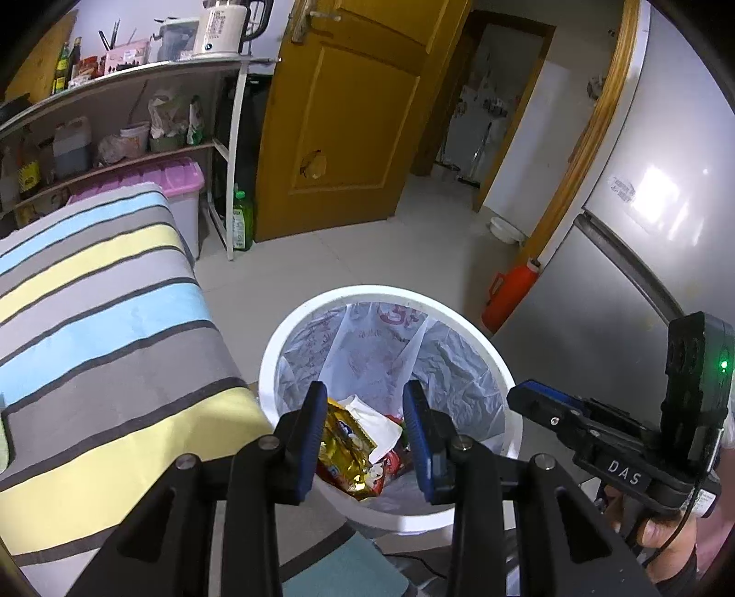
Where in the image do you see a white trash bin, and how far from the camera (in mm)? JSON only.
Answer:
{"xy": [276, 349], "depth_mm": 222}

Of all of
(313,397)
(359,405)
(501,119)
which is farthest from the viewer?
(501,119)

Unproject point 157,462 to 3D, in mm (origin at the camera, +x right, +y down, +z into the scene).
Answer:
(-105, 75, 101)

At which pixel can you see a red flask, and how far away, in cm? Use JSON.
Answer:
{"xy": [510, 294], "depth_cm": 91.9}

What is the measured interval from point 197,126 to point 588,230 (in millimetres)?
1218

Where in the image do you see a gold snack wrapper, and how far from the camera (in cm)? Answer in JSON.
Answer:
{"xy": [345, 441], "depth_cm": 28.0}

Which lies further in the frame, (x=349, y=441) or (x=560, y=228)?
(x=560, y=228)

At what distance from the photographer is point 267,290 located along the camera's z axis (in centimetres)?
93.0

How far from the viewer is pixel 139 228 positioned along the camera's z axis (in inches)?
8.46

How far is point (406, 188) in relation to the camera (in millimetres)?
2081

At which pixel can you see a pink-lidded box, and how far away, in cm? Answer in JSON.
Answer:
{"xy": [179, 179], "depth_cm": 70.2}

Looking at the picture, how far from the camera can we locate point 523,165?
174.1 cm

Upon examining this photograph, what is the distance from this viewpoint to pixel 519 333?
56.8 centimetres

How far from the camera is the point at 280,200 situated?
1.015 metres

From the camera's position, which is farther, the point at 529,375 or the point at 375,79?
the point at 375,79

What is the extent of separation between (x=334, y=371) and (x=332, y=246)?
37.26 inches

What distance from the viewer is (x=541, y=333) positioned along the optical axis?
0.518 meters

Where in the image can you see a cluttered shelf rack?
(138, 115)

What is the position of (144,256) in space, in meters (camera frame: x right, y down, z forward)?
(-0.196, -0.052, 0.192)

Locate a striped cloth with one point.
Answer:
[101, 331]

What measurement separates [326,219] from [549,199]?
1731 mm

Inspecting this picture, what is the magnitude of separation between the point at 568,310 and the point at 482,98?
316.0 centimetres

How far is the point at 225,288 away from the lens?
0.885 metres
